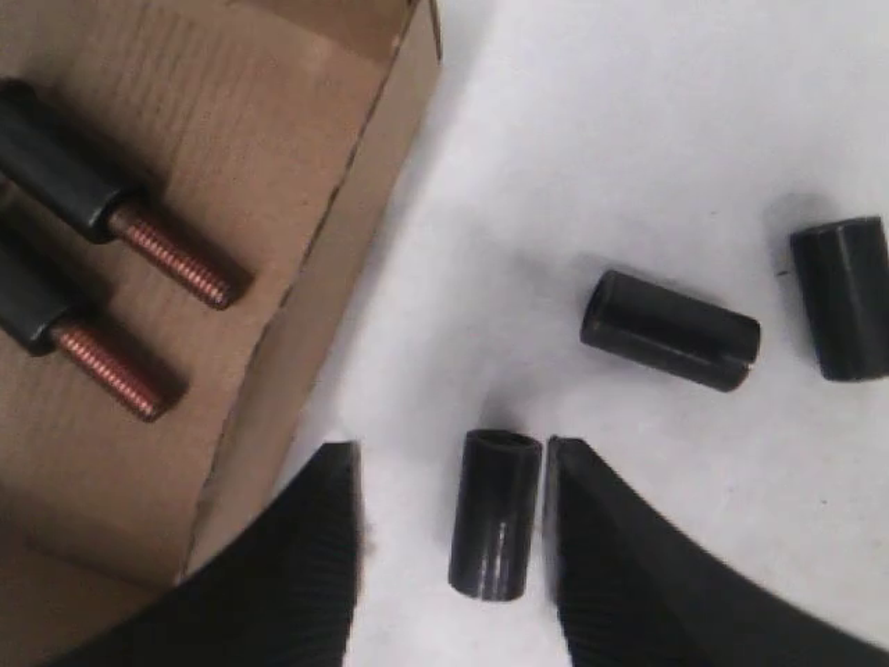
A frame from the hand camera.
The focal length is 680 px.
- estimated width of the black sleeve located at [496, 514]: 1.7 cm.
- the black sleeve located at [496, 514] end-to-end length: 3.6 cm.
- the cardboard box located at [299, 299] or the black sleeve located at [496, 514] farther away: The black sleeve.
